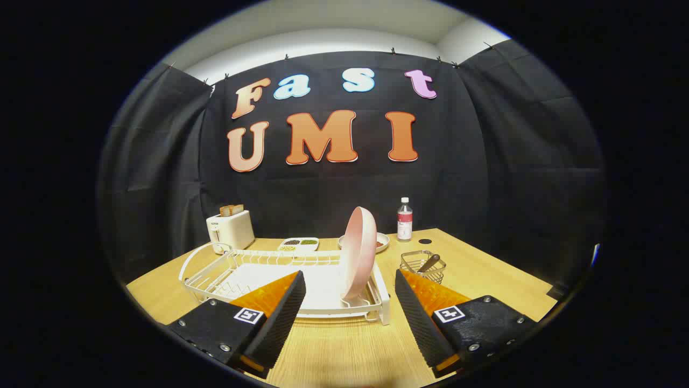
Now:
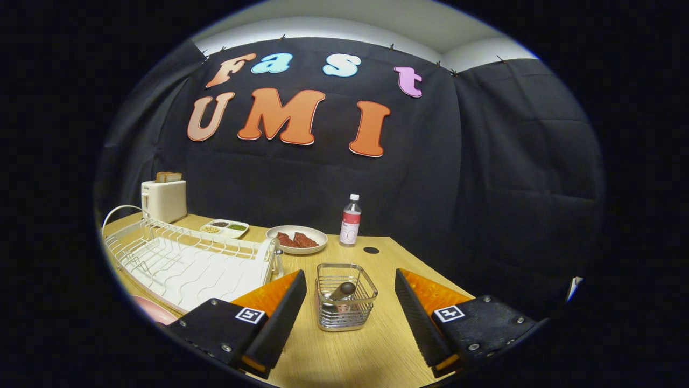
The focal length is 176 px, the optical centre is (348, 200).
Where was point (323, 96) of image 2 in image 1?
[354, 114]
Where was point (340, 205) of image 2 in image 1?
[392, 208]
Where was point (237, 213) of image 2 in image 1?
[302, 230]
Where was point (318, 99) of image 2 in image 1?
[351, 118]
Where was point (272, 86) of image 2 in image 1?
[303, 111]
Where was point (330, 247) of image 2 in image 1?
[391, 244]
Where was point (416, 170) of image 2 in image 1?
[449, 166]
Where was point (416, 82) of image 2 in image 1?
[428, 83]
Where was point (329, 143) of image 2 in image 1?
[371, 156]
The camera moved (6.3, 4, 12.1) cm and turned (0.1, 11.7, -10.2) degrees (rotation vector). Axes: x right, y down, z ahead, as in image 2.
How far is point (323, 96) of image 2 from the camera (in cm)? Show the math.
Match in image 1: (354, 114)
Lens distortion: too large to triangulate
Estimated depth ≈ 65.2 cm
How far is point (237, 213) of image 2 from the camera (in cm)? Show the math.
Match in image 1: (302, 230)
Lens distortion: too large to triangulate
Estimated depth ≈ 65.6 cm
